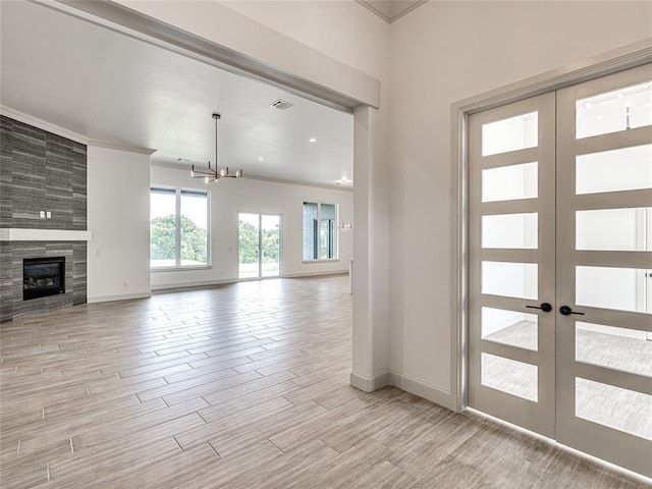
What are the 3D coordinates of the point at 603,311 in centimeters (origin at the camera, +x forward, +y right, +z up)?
(209, 179, -43)

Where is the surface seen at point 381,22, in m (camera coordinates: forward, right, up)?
(3.24, 0.55, 2.21)

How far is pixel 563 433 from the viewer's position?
223cm

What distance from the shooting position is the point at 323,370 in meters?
3.64

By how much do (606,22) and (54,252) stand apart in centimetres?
863

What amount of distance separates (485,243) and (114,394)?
12.0 ft

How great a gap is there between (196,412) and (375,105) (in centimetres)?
322

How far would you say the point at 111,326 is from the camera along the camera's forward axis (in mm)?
5484

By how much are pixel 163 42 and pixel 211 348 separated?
361cm

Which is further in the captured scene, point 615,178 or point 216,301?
point 216,301

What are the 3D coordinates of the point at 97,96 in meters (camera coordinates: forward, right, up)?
(4.91, -3.46, 2.24)

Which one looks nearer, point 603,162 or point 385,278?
point 603,162

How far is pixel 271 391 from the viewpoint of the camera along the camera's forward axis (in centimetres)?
314

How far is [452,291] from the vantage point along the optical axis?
2744mm

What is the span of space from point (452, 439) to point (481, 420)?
0.41 m

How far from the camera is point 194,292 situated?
9039 mm

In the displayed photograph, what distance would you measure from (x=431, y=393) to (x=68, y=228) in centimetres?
762

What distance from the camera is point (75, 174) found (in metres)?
6.95

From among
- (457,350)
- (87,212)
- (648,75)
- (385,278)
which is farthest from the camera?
(87,212)

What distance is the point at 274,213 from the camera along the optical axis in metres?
12.0

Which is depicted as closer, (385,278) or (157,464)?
(157,464)

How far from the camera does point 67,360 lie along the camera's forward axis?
3982 millimetres

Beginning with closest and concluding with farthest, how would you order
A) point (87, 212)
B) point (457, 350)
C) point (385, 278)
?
1. point (457, 350)
2. point (385, 278)
3. point (87, 212)
